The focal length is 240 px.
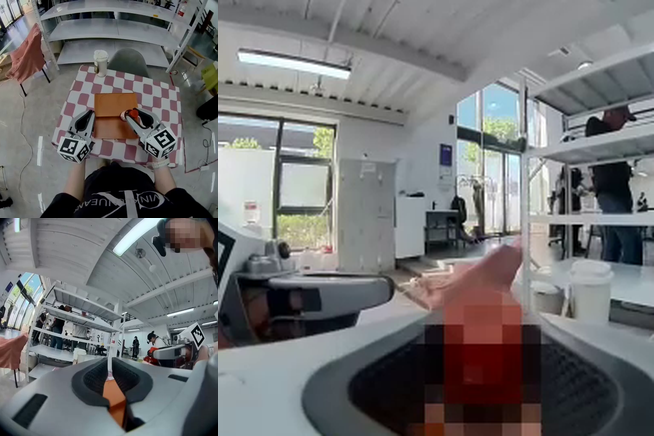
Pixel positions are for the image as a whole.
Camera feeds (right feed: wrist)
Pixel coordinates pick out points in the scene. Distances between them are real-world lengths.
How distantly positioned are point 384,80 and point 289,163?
2134 millimetres

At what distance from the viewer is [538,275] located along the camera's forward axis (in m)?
1.441

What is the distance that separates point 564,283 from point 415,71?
120.25 inches

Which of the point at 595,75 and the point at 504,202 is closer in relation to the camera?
the point at 595,75

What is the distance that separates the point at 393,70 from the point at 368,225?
2.302m

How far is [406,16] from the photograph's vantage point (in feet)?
6.284

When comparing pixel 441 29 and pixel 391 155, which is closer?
pixel 441 29

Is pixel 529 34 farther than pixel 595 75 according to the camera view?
Yes

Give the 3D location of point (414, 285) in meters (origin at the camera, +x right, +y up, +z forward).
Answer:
(-0.295, -0.870, 3.210)

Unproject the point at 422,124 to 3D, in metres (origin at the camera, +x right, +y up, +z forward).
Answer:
(-0.310, 1.808, 4.650)

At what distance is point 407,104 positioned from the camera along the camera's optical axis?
13.255 ft

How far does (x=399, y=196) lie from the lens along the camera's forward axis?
13.850 feet

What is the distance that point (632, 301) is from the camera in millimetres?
897

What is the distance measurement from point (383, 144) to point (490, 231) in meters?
2.981

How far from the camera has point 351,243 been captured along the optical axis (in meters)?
3.807

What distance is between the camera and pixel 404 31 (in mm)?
2136

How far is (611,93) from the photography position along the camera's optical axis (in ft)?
4.009

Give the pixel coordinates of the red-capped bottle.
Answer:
[481, 360]
